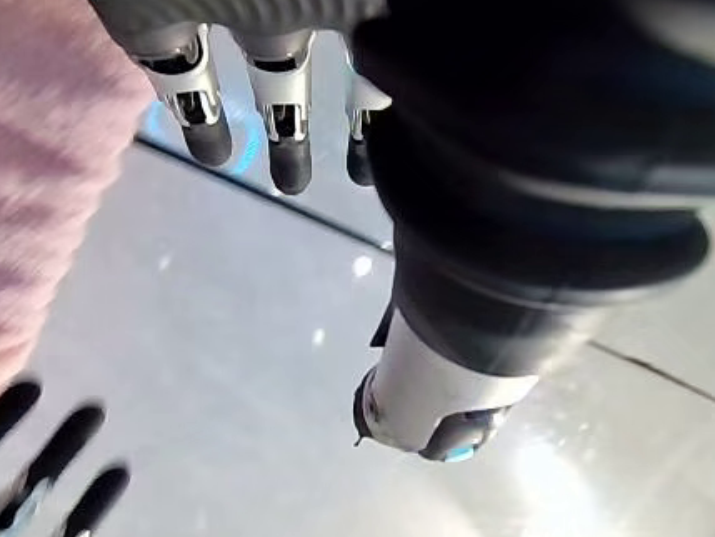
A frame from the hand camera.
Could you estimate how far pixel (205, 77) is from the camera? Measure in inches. roughly 6.1 inches
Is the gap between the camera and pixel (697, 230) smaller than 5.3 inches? yep
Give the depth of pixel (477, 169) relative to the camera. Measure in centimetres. roughly 6.9 centimetres
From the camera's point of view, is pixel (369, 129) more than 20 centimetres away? nope
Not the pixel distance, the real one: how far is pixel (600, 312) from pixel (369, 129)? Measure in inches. roughly 2.0 inches
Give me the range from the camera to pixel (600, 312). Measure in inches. roughly 3.3 inches
